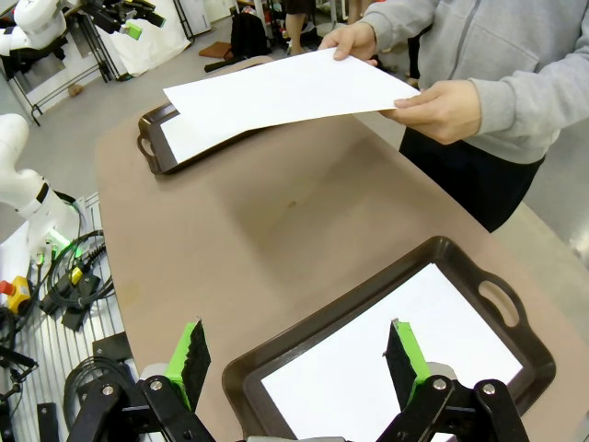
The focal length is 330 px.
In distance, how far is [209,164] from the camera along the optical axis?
2.234 feet

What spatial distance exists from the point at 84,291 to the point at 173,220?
334 mm

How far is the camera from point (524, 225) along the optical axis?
144.5cm

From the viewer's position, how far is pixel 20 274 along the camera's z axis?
29.55 inches

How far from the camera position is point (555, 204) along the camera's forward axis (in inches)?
58.32

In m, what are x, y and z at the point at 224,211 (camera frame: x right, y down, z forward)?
(-0.132, -0.035, 0.599)

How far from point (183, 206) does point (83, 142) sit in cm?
263.8

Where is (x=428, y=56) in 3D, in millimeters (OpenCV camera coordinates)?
(260, -342, 554)

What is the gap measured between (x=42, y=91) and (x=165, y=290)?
13.861 ft

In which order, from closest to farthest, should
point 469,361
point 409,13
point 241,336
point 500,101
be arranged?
point 500,101 → point 469,361 → point 241,336 → point 409,13

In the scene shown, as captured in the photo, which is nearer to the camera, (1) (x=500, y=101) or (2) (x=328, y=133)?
(1) (x=500, y=101)

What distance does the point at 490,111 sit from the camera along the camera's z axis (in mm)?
349

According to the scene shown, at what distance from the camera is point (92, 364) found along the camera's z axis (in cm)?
58.6

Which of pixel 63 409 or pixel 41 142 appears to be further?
pixel 41 142

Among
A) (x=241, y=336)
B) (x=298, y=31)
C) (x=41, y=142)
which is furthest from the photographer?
(x=41, y=142)

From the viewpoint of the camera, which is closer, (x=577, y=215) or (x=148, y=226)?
(x=148, y=226)

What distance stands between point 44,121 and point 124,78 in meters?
1.176

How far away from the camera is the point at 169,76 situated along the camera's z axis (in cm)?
290.7

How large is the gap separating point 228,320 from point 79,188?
7.475 ft

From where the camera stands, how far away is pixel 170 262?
1.812ft

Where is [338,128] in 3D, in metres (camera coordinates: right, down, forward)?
(0.091, -0.221, 0.691)

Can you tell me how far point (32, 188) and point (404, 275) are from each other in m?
0.849

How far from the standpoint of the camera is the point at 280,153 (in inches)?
26.25
